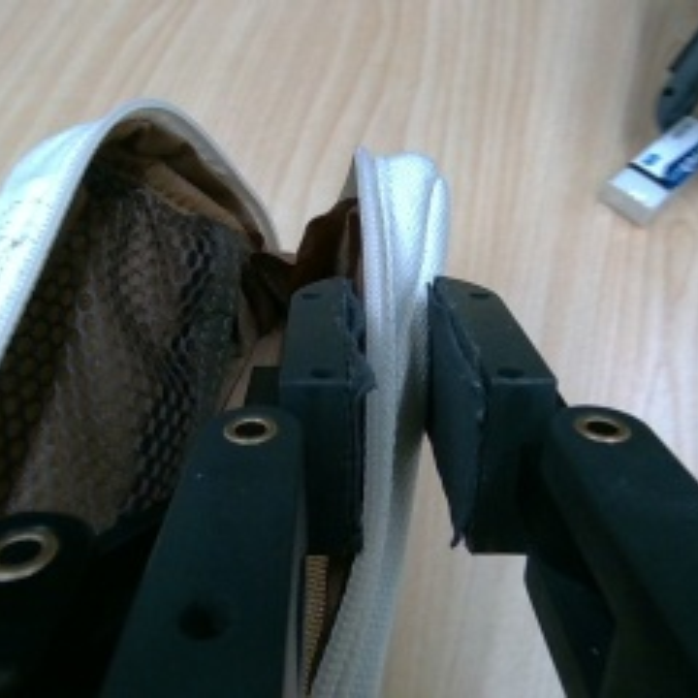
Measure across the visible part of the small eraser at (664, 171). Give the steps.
True size ≈ 1.6 cm
Opposite edges: (646, 153), (679, 186)
Apparent size = √((679 − 646)² + (186 − 153)²) = 47 px
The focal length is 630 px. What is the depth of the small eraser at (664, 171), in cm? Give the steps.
Distance = focal length × true size ÷ apparent size = 630 × 1.6 ÷ 47 = 21.4 cm
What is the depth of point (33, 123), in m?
0.27
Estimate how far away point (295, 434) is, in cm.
7.5
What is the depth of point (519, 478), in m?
0.09
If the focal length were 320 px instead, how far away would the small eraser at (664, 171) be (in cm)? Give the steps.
Distance = focal length × true size ÷ apparent size = 320 × 1.6 ÷ 47 = 10.9 cm
